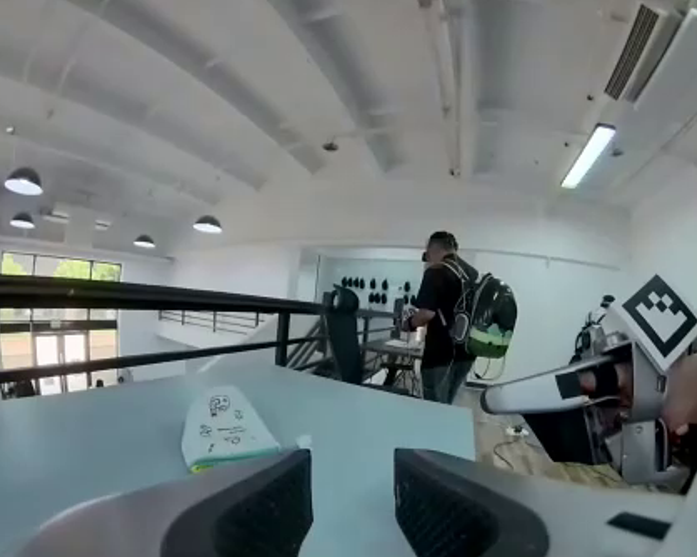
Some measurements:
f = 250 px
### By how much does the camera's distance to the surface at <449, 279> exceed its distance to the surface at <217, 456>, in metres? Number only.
1.26

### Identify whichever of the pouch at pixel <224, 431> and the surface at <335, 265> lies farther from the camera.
surface at <335, 265>

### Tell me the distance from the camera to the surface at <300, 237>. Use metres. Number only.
5.54

